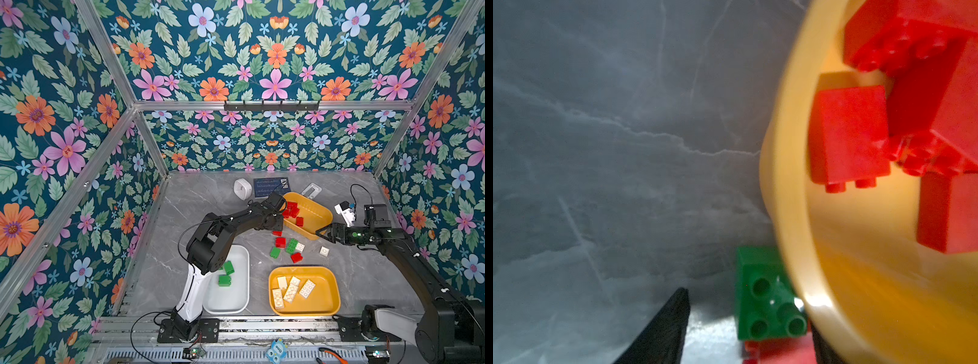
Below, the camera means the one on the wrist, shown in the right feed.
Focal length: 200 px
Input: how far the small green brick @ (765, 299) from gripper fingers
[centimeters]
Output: Approximately 1.2 centimeters.
